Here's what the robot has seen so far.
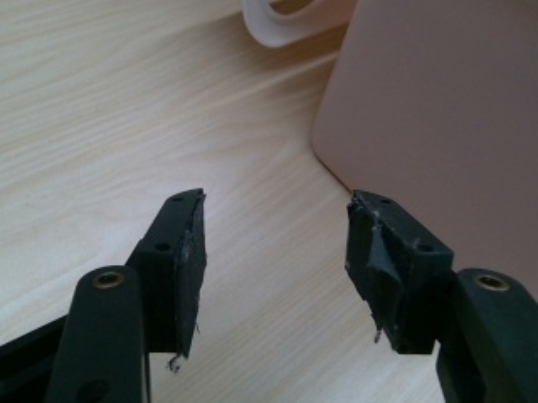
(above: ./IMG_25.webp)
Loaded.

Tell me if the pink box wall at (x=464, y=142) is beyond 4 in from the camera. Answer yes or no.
yes
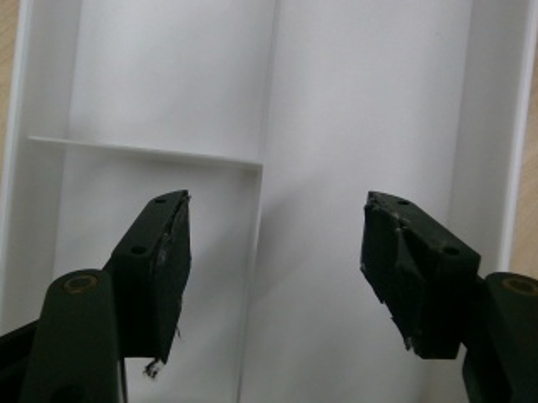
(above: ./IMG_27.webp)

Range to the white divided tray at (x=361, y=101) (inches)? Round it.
6 in
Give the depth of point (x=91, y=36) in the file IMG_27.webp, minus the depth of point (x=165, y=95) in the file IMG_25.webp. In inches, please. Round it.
-4 in
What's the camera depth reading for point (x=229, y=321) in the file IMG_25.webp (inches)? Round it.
7 in
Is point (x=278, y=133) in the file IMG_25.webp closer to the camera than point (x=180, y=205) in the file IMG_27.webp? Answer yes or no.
no
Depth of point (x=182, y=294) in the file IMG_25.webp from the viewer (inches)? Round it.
3 in
